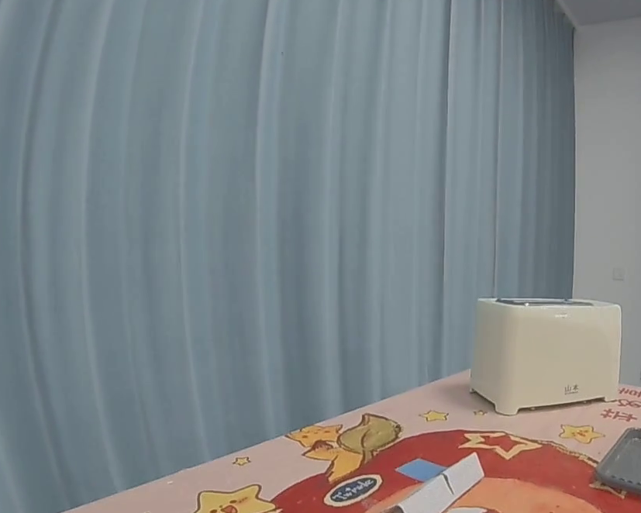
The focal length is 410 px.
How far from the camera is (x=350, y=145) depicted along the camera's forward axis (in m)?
1.230

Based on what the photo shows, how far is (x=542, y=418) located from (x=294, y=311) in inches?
29.53

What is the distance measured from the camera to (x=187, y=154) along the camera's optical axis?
92.3 cm

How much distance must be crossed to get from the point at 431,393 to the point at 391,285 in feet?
2.346

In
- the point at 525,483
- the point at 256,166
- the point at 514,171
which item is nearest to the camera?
the point at 525,483

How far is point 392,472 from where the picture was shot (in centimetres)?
36.3

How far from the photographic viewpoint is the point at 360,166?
1.248 meters

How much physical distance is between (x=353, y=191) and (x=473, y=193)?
648 millimetres

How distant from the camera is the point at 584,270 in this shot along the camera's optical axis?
2402 mm

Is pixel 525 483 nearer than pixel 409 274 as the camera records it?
Yes

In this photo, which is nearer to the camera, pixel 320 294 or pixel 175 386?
pixel 175 386

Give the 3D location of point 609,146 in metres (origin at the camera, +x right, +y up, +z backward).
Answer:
(1.864, 0.866, -2.310)

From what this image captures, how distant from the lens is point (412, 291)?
53.83 inches

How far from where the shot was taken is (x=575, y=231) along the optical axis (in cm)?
247.4

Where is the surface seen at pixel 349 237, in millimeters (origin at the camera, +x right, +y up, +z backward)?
(83, 57, -1233)

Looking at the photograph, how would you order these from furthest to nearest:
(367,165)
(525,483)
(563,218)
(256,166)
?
1. (563,218)
2. (367,165)
3. (256,166)
4. (525,483)

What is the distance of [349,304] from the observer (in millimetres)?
1234

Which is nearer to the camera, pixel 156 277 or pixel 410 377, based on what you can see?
pixel 156 277

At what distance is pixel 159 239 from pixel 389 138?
771mm

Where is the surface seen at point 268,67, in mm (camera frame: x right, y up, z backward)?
(-146, 468, -1032)

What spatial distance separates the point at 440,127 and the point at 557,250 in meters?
1.355

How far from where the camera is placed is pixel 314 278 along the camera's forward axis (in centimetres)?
112.3

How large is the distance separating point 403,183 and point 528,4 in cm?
164.4
